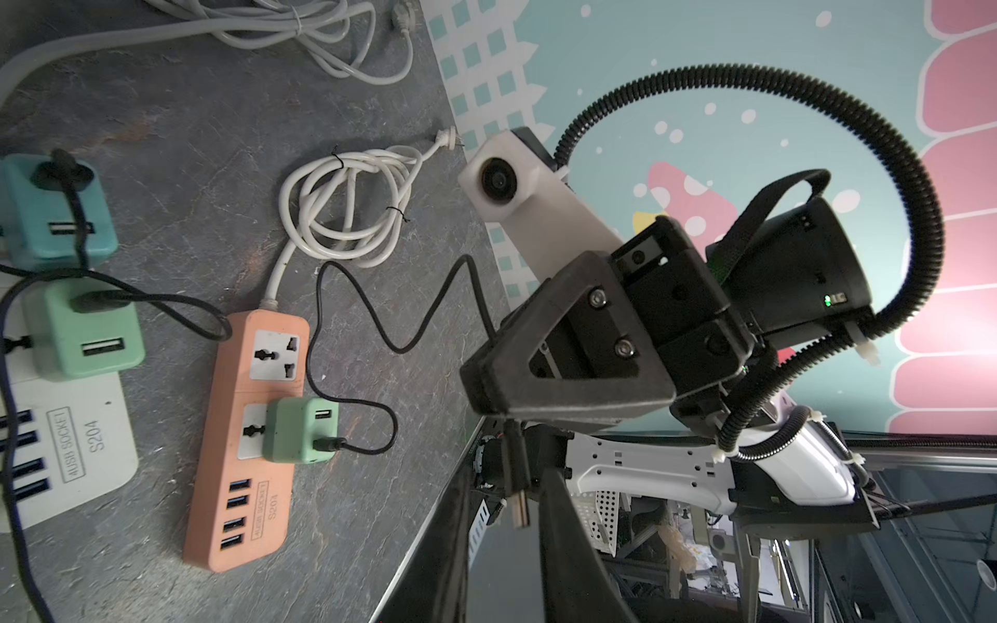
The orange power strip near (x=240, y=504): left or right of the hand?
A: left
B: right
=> A
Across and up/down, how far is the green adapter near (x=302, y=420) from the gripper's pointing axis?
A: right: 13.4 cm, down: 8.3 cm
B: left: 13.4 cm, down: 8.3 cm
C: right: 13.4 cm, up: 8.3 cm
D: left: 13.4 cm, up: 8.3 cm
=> B
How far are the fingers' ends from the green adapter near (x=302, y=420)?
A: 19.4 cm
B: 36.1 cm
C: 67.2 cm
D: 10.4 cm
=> A
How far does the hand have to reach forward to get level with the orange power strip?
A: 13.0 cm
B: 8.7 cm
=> B
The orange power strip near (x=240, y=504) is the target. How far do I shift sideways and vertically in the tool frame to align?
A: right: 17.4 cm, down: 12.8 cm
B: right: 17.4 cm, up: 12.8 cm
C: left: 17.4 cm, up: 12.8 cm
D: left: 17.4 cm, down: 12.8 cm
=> D
